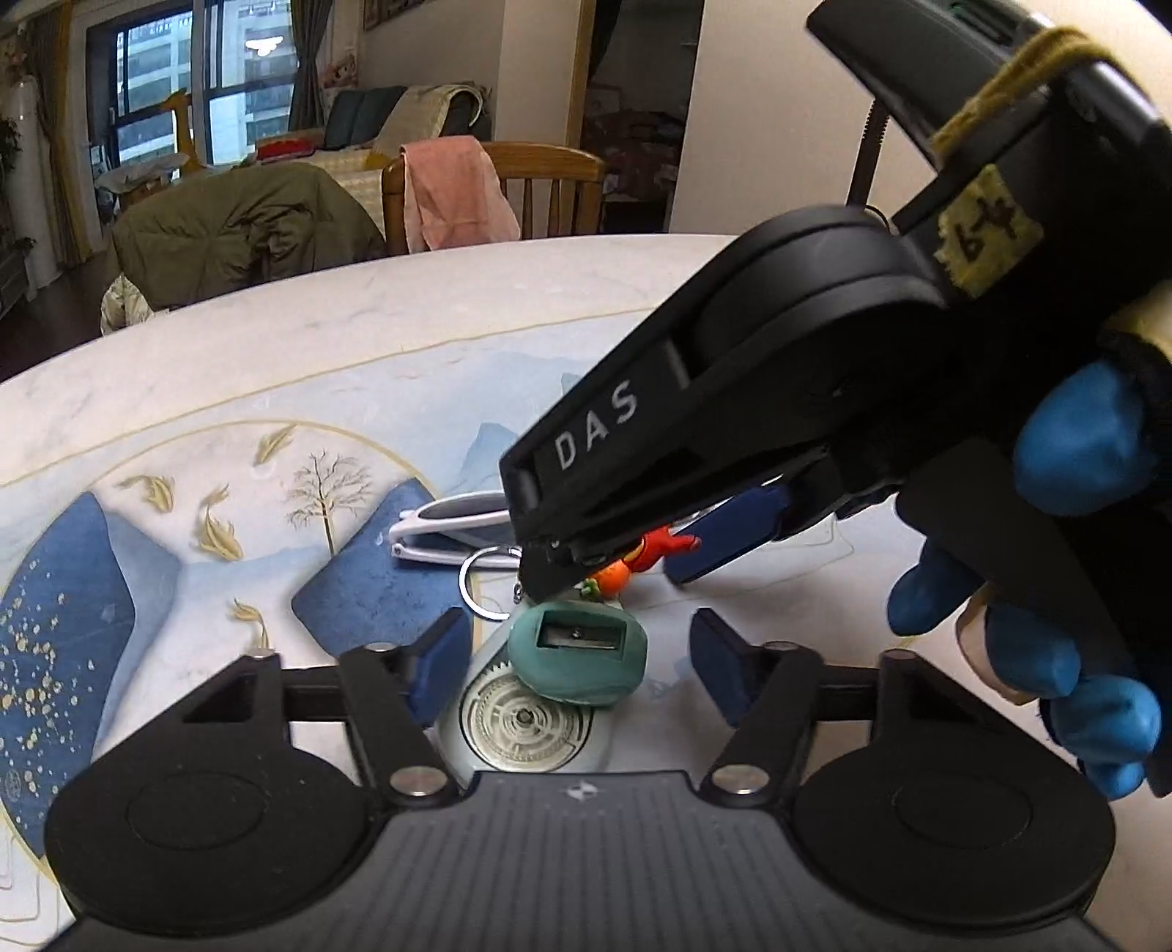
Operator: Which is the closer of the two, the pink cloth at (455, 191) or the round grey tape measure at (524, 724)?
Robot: The round grey tape measure is closer to the camera.
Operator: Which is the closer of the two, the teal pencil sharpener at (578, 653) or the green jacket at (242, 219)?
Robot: The teal pencil sharpener is closer to the camera.
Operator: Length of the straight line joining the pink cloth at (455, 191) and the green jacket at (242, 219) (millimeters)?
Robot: Roughly 430 millimeters.
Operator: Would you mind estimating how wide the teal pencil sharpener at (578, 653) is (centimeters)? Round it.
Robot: That'd be about 4 centimeters.
